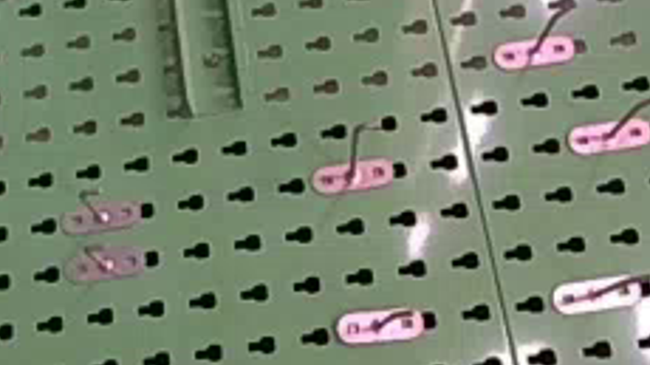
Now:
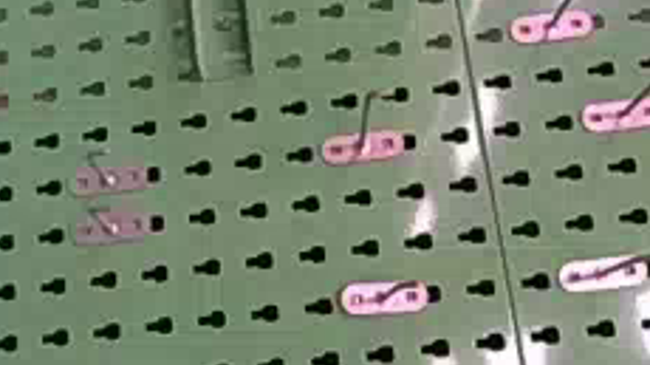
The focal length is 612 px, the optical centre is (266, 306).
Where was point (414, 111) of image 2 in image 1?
[402, 140]
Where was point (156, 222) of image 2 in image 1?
[151, 257]
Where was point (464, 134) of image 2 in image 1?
[453, 160]
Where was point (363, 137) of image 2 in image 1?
[353, 166]
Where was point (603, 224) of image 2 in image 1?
[594, 246]
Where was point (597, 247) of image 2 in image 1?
[590, 268]
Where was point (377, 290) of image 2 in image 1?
[373, 318]
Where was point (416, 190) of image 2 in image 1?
[408, 218]
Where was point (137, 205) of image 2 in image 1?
[131, 241]
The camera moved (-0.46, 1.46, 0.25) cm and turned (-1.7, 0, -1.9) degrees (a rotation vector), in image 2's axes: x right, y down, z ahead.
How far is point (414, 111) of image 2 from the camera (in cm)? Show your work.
In image 1: (402, 140)
Lens distortion: small
Without the rotation = (402, 140) rotated by (1.7, 0, 1.9) degrees = (409, 125)
Disparity in y = 125 − 111 = 14 px
Pixels from centre = 125 − 306 = -181 px
Depth = (focal length × move down − pixels from centre × move ahead) ÷ disparity = (612 × 1.46 − (-181) × 0.25) ÷ 14 = (893.52 − (-45.25)) ÷ 14 = 938.77 ÷ 14 = 67.1 cm
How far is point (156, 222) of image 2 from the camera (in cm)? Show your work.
In image 1: (151, 257)
Lens distortion: small
Without the rotation = (151, 257) rotated by (1.7, 0, 1.9) degrees = (153, 235)
Disparity in y = 235 − 222 = 13 px
Pixels from centre = 235 − 306 = -71 px
Depth = (focal length × move down − pixels from centre × move ahead) ÷ disparity = (612 × 1.46 − (-71) × 0.25) ÷ 13 = (893.52 − (-17.75)) ÷ 13 = 911.27 ÷ 13 = 70.1 cm
